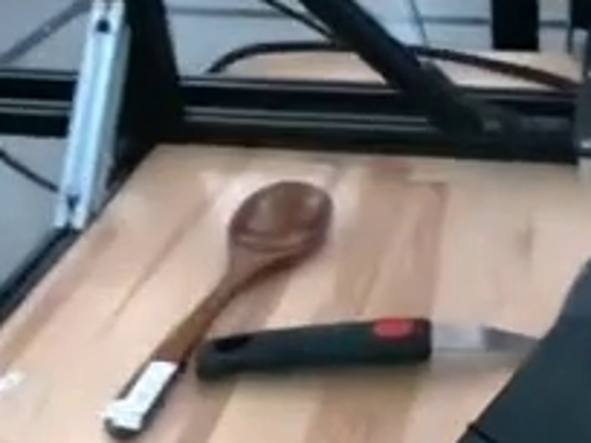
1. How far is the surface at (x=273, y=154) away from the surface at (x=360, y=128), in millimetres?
63 millimetres
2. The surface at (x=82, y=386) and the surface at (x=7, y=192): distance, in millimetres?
1967 millimetres
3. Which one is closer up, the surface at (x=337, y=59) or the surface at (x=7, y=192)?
the surface at (x=337, y=59)
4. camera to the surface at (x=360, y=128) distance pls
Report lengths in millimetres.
663 millimetres
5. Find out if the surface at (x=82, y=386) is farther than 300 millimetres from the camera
yes
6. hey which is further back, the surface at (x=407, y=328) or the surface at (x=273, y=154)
the surface at (x=273, y=154)
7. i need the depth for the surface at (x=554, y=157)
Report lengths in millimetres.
620 millimetres
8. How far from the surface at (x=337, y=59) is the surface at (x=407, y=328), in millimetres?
358 millimetres
